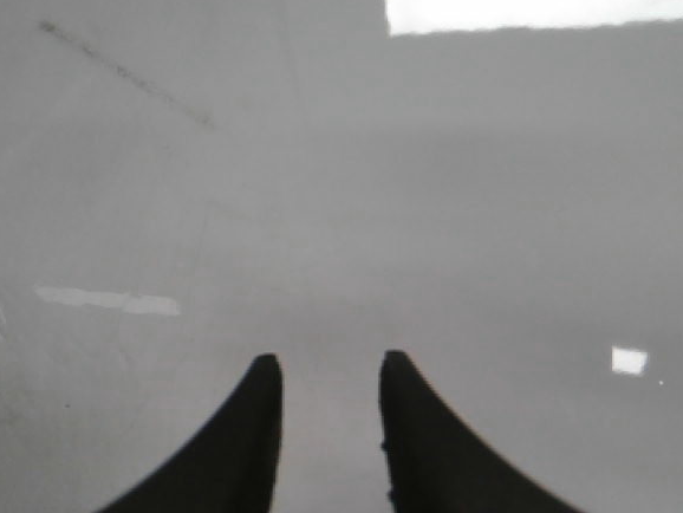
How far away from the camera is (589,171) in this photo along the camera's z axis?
0.228m

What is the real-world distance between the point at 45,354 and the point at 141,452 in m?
0.069

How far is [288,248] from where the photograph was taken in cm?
25.3

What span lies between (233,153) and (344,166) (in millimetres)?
53

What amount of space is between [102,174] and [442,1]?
0.175 m

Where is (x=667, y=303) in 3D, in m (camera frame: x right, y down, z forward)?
(0.122, 0.017, 0.221)

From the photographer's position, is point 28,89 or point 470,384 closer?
point 470,384

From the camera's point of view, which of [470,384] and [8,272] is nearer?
[470,384]

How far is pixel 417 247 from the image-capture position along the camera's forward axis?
240 millimetres

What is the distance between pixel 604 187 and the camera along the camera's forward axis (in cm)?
22.7

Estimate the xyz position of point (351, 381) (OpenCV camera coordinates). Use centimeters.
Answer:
(0.4, 5.3, 24.8)

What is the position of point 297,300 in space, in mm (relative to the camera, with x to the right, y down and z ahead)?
(-19, 19, 252)

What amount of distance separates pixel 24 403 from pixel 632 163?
0.297 meters

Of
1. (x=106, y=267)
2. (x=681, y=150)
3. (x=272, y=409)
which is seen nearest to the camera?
(x=272, y=409)

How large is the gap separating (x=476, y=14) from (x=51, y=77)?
0.679 ft

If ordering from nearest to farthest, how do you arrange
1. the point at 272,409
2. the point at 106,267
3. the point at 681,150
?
the point at 272,409 < the point at 681,150 < the point at 106,267

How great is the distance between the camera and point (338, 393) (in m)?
0.250

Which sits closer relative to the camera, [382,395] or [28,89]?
[382,395]

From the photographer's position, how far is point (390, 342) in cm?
24.2

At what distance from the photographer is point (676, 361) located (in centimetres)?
22.0

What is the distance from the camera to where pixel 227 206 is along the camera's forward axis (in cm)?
26.1

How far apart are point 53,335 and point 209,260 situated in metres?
0.092

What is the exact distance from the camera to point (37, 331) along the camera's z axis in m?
0.288
